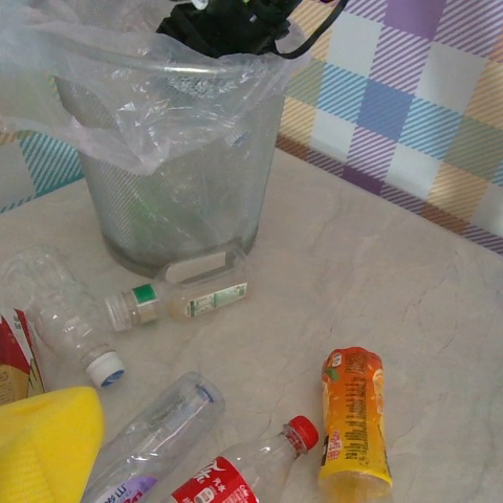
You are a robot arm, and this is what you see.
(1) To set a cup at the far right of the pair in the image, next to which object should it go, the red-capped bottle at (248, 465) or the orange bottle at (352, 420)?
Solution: The orange bottle.
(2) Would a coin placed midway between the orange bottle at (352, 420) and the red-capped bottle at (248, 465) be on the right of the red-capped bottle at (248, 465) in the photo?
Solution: Yes.
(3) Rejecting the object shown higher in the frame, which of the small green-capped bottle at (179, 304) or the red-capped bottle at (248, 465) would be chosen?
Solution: The red-capped bottle.
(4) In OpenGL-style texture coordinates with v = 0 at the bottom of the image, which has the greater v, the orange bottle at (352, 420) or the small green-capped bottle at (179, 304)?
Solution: The small green-capped bottle.
